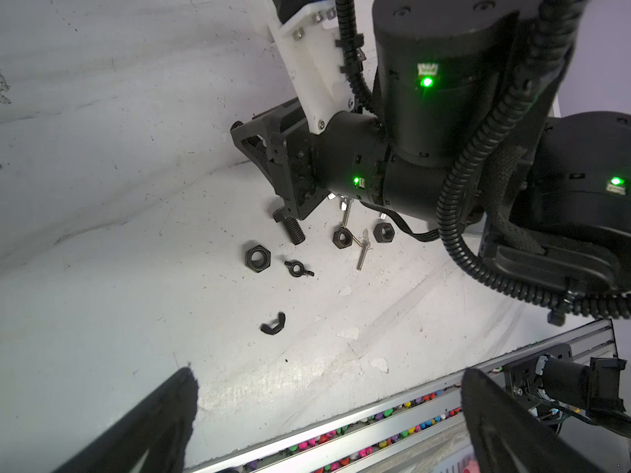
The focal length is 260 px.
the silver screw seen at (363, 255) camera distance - 33 centimetres
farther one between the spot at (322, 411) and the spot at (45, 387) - the spot at (322, 411)
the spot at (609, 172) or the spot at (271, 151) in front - the spot at (609, 172)
